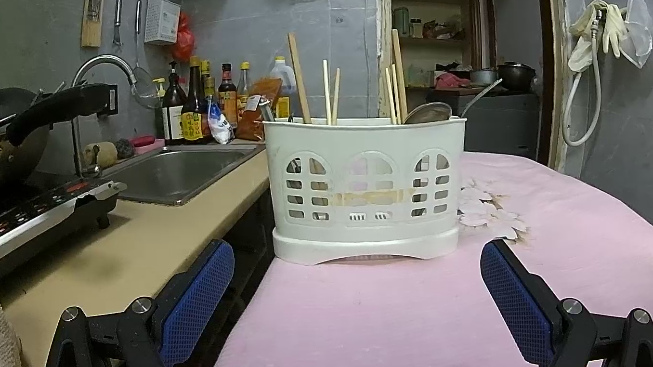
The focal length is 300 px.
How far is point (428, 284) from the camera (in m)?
0.219
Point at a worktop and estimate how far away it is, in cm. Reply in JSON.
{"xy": [126, 247], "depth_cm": 24.1}
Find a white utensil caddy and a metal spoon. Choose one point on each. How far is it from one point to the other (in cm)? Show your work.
White utensil caddy: at (366, 189), depth ≈ 24.3 cm
Metal spoon: at (428, 113), depth ≈ 23.3 cm
Difference in the image plane ≈ 8.0 cm
Depth difference = 24.3 - 23.3 = 1.0 cm
Total distance = √(difference in the image plane² + depth difference²) = √(8.0² + 1.0²) = 8.1 cm
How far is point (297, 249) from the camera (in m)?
0.259
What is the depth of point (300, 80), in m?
0.299
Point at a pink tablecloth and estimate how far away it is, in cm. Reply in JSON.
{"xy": [401, 338], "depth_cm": 16.1}
